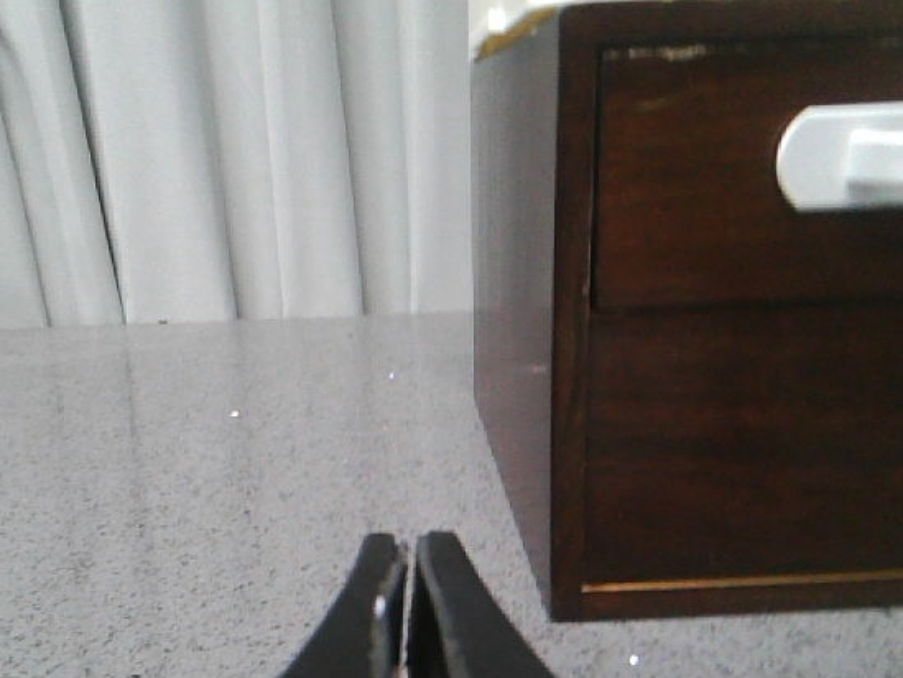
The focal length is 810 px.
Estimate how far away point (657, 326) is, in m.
0.272
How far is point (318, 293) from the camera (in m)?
0.771
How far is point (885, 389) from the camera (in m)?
0.279
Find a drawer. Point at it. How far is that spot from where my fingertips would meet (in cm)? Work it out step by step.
Where the fingertips would meet: pixel (406, 591), depth ≈ 11.6 cm
Drawer: pixel (698, 227), depth ≈ 26.3 cm
Ahead = object depth − fingertip depth = 26.3 − 11.6 = 14.7 cm
Right of the fingertips ≈ 9.4 cm
Down from the fingertips ≈ -7.6 cm
Total distance = √(ahead² + right² + down²) = √(14.7² + 9.4² + (-7.6)²) = 19.0 cm
